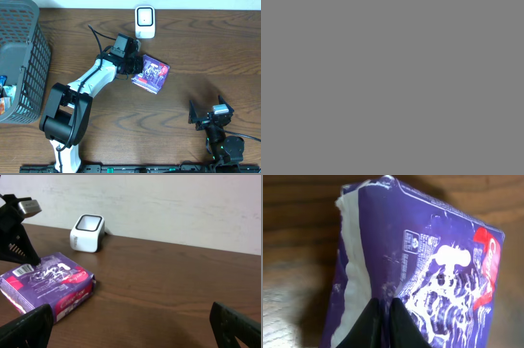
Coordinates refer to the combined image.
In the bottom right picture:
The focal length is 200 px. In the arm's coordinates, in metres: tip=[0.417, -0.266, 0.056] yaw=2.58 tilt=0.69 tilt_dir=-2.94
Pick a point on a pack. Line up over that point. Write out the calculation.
Pack: at (432, 262)
Spot straight below the gripper: (339, 282)
Gap right in the picture ≈ 0.030 m
Gap up in the picture ≈ 0.020 m
Picture right, in the arm's axes = (cos(yaw), sin(yaw)) = (cos(2.58), sin(2.58)) = (-0.846, 0.533)
Picture up, in the arm's axes = (-sin(yaw), cos(yaw)) = (-0.533, -0.846)
Move = gap right × picture right + gap up × picture up = 0.030 × (-0.846, 0.533) + 0.020 × (-0.533, -0.846) = (-0.036, -0.001) m
Target = tip + move = (0.417, -0.266) + (-0.036, -0.001) = (0.381, -0.267) m
Distance to move = √((-0.036)² + (-0.001)²) = 0.036 m
Lined up to begin with (within 0.02 m)? 0.036 ≥ 0.02, so no
